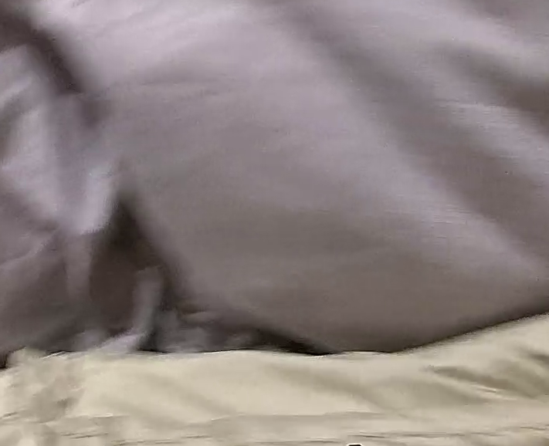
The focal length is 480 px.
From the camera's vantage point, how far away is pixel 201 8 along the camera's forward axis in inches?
6.69

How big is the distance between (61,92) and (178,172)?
0.327ft

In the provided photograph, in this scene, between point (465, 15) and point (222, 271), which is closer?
point (465, 15)

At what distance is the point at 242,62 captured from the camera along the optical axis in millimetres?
167

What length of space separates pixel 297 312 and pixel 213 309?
57 mm

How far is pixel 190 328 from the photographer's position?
27.3 centimetres

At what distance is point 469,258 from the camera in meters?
0.170

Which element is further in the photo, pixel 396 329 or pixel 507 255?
pixel 396 329

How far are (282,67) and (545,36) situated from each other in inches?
3.64

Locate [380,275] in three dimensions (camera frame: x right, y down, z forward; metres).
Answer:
(0.042, 0.019, 0.184)

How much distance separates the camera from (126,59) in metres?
0.172

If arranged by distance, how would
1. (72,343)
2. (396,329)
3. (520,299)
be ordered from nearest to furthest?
(520,299)
(396,329)
(72,343)

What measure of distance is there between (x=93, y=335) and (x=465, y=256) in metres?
0.214

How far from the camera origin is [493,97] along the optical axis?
142mm

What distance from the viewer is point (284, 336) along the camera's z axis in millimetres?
242

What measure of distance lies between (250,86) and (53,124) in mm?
117

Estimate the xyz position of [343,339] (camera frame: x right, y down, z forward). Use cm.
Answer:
(3.4, 5.5, 22.2)

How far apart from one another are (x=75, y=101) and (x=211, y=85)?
104 mm

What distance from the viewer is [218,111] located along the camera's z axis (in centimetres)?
16.9

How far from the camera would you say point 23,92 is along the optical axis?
0.726 ft

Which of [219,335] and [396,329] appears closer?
[396,329]

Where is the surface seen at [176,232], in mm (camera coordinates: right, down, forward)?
(-44, 4, 214)

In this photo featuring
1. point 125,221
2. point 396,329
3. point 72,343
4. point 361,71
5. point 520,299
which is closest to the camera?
point 361,71
